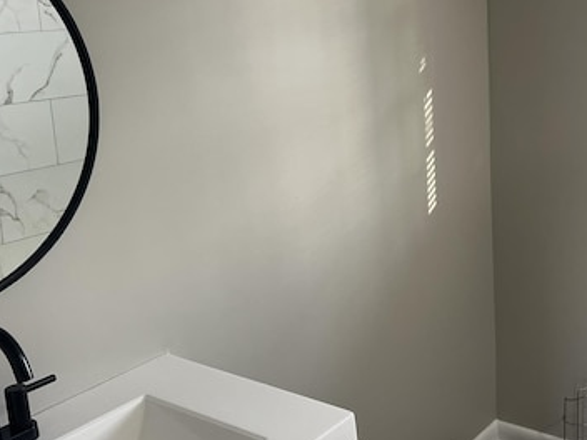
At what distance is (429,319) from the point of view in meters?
2.66

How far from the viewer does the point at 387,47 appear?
7.70ft

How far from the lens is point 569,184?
8.68 ft

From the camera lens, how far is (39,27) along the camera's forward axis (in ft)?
5.13

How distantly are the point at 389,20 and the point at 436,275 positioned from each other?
0.84 m

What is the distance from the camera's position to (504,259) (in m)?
2.89

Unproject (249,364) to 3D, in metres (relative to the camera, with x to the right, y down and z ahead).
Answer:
(-0.10, 0.35, 2.07)

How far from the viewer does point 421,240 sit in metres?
2.58

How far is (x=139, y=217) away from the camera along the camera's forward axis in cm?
178

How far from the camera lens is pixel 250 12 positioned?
1941 millimetres

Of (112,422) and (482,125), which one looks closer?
(112,422)

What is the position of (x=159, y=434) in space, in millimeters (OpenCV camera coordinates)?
(-258, 416, 1675)

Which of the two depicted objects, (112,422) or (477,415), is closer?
(112,422)

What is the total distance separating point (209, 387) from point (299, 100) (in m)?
0.76

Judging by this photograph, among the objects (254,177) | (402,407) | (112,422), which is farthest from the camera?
(402,407)

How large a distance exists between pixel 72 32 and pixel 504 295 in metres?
1.88

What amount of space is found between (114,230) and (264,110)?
1.59ft

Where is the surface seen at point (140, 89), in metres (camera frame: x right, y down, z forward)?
(-0.31, -0.27, 1.75)

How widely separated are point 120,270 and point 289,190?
51cm

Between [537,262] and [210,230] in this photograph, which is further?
[537,262]

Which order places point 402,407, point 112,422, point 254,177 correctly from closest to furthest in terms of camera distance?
point 112,422 < point 254,177 < point 402,407

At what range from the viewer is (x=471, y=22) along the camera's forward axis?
2.66 meters

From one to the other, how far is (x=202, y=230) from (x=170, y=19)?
1.55ft
